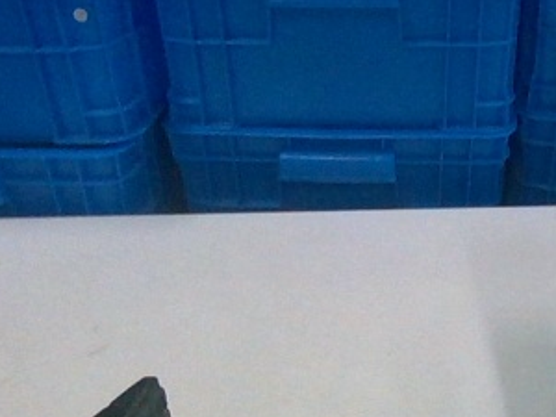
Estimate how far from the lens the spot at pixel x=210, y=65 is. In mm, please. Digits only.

648

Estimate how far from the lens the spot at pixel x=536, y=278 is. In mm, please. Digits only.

523

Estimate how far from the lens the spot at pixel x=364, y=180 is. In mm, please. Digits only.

660

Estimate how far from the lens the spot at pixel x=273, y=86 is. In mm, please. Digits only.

648

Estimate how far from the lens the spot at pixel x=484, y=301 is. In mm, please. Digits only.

508

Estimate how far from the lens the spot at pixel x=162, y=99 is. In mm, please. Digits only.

690

